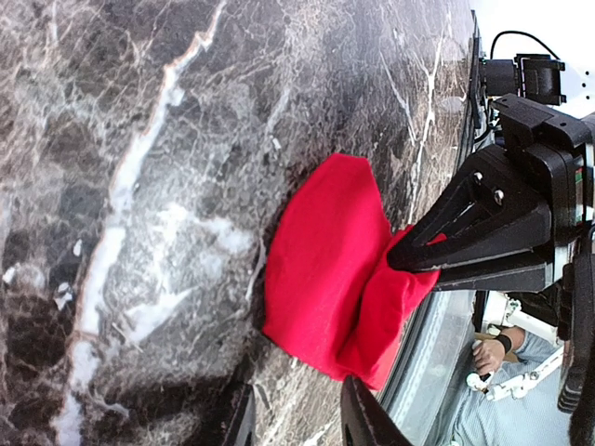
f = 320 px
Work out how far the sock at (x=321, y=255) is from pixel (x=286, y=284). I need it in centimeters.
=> Best guess: 1.7 cm.
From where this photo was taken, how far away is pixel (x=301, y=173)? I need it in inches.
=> Pixel (x=301, y=173) sits about 4.1 in away.
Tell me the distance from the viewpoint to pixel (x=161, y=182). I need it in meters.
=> It's roughly 0.067 m from the lens.
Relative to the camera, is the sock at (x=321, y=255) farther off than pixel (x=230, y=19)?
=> yes
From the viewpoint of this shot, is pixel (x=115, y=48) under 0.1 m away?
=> yes
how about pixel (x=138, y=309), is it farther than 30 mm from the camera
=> yes
